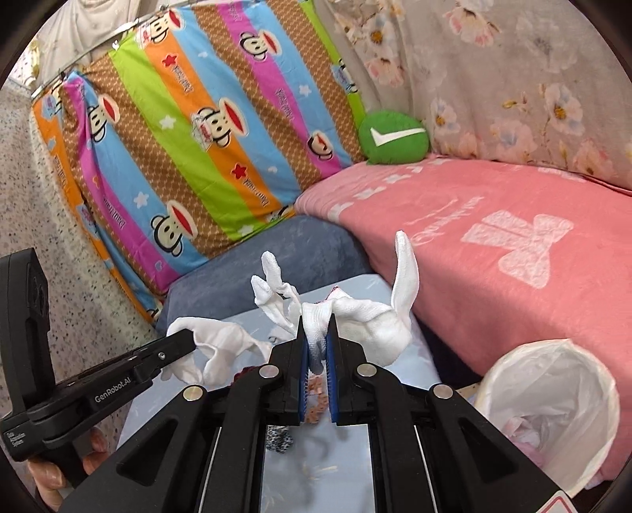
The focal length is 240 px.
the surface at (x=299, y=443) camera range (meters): 0.27
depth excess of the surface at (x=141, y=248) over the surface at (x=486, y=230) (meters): 0.36
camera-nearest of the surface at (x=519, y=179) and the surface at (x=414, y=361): surface at (x=414, y=361)
